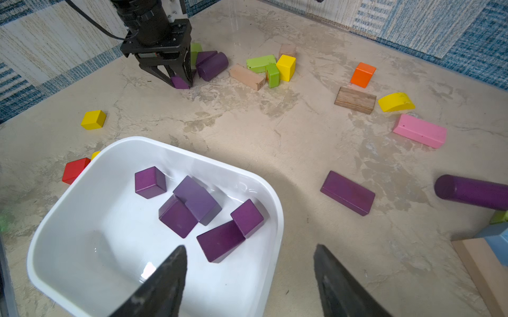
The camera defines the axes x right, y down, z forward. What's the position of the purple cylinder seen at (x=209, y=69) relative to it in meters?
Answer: [-0.083, -0.163, 0.355]
